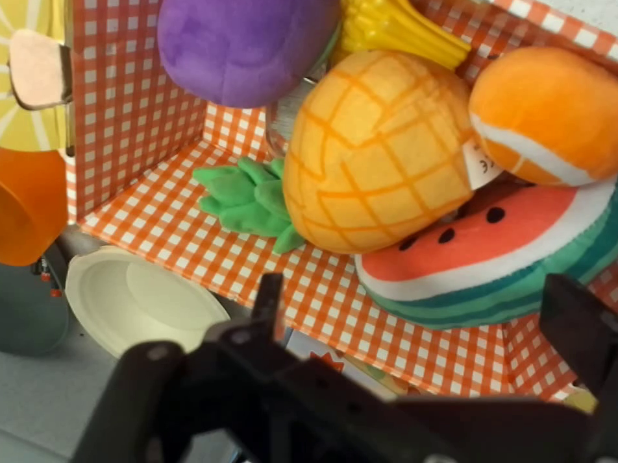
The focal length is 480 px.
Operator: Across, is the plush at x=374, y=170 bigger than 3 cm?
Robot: yes
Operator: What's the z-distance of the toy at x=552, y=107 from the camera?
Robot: Approximately 14.6 cm.
